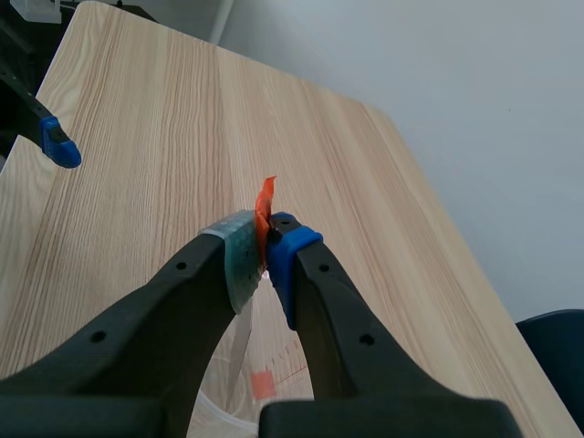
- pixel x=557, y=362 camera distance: 19.7 inches.
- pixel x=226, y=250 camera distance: 4.1 inches.
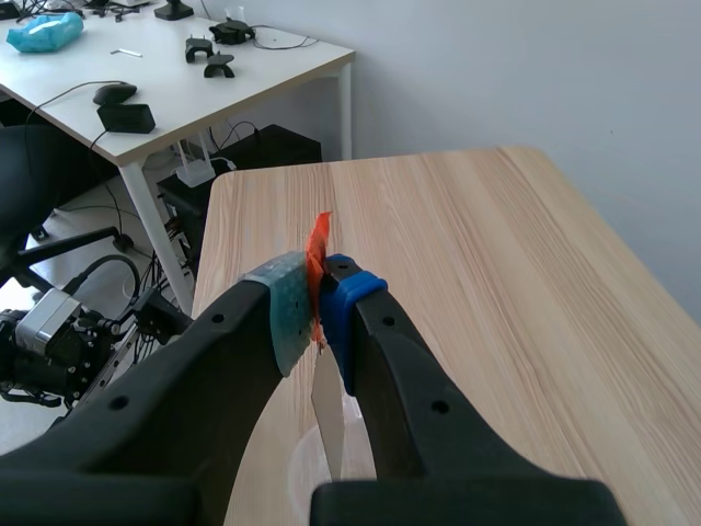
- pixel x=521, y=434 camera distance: 16.5 inches.
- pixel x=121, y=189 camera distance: 79.8 inches.
